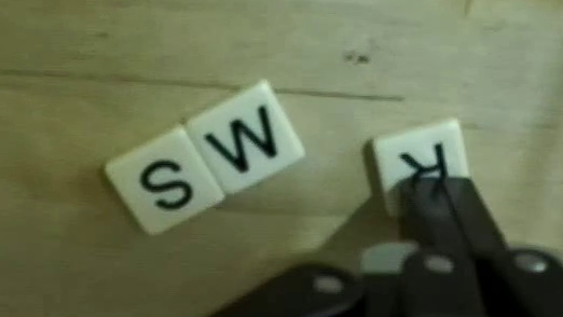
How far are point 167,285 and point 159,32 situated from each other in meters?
0.057

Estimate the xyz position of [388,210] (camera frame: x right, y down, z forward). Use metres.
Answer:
(0.024, 0.012, 0.174)

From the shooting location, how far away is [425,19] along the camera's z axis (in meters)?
0.159

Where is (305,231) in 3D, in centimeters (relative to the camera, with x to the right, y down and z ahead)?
(0.5, 1.6, 17.5)

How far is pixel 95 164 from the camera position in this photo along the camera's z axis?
0.164 meters

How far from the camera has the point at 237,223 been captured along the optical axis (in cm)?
17.3

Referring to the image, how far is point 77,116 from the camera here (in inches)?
6.26

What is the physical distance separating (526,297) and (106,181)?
0.291 ft

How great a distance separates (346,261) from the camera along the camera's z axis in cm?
18.0

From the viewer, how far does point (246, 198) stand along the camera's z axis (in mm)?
171

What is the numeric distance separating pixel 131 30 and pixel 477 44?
0.070 meters

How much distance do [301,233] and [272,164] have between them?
2.0cm

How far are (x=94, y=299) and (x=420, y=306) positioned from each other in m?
0.088

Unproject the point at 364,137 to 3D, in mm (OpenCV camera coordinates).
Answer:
(18, -5, 168)

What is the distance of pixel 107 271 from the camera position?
0.570ft

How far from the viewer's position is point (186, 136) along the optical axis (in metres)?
0.160

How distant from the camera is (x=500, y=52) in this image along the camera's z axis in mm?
164

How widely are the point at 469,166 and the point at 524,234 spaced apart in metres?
0.023
